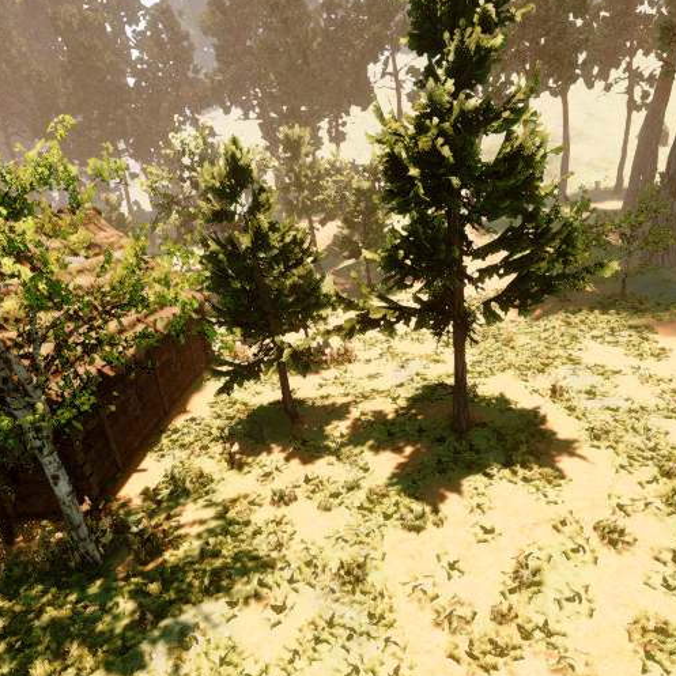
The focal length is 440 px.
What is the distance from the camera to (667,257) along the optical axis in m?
27.6

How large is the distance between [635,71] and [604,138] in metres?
18.4

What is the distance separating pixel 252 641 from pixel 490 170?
11.7 m

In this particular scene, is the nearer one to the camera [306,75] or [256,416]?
[256,416]

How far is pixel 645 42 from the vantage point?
4458cm

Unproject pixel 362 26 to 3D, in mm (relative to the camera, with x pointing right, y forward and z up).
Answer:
(2788, 52486, 34721)

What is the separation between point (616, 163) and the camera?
202 ft

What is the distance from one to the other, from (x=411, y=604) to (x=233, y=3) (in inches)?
2825

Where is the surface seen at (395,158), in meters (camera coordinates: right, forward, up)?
(1.19, 9.39, 3.66)

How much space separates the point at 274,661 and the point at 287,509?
4.05m

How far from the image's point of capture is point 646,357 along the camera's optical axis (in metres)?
16.5

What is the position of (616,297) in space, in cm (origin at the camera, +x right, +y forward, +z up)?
(1512, 2367, 207)

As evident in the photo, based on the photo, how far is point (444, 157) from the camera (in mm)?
9524

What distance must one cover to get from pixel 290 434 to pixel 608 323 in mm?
15934

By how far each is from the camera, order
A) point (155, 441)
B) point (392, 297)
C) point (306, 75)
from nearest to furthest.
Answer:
1. point (155, 441)
2. point (392, 297)
3. point (306, 75)

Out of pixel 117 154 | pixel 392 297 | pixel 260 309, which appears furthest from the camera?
pixel 117 154

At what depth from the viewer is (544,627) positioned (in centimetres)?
747

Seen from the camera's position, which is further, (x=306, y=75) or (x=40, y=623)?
(x=306, y=75)

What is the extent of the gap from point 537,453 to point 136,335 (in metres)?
10.6

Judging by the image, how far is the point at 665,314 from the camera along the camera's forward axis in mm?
20616

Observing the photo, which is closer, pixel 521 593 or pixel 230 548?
pixel 521 593

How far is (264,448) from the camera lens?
1400 centimetres

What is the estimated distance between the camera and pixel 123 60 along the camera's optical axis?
64.7 m
